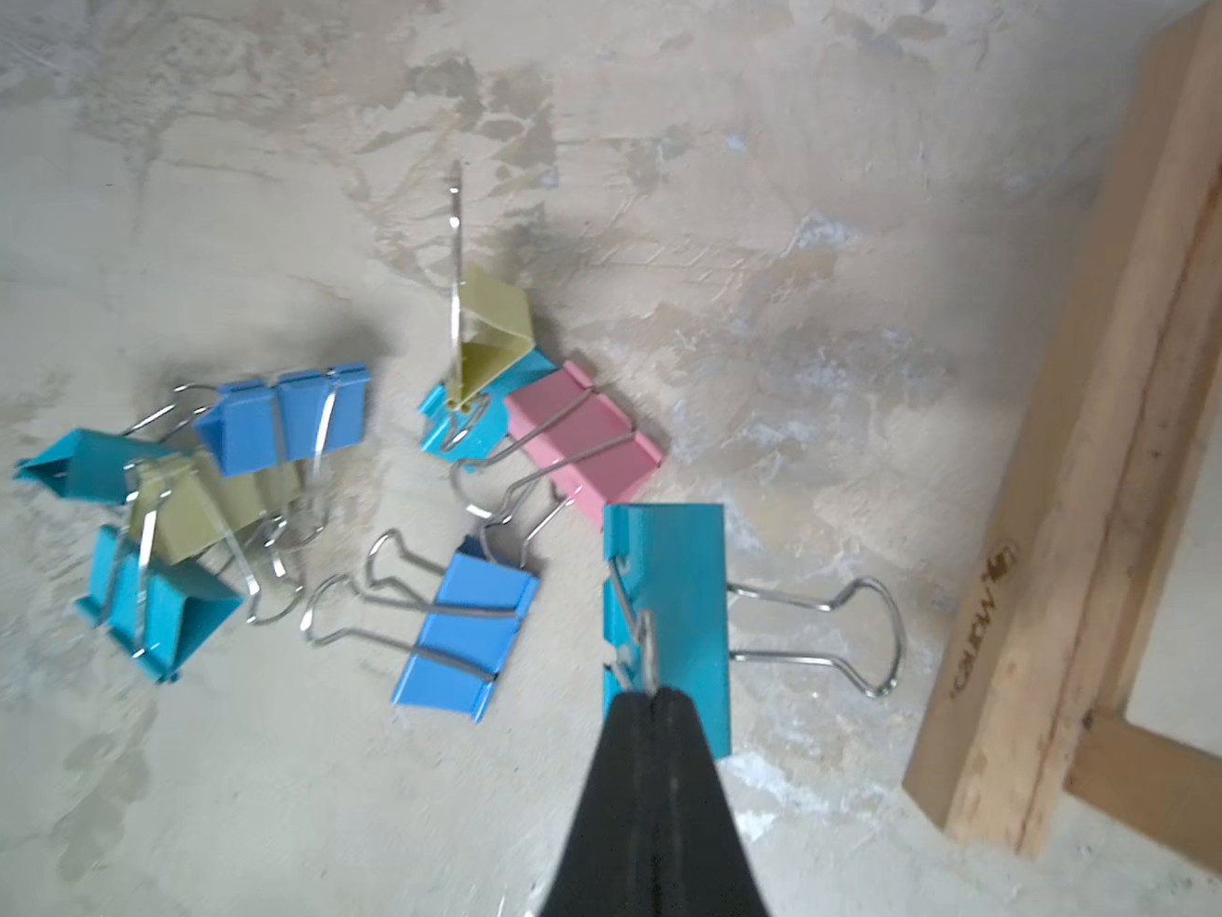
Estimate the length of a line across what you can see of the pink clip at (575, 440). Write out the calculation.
Real size ≈ 3.4 cm
Edge pixels: (547, 469), (614, 402)
Size in pixels = √((614 - 547)² + (469 - 402)²) = 95 px
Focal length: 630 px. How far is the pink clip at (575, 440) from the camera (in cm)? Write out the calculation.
Distance from the camera = focal length × real size / size in pixels = 630 × 3.4 / 95 = 22.5 cm
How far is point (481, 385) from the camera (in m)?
0.20
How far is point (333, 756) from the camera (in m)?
0.24
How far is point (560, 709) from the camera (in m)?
0.22
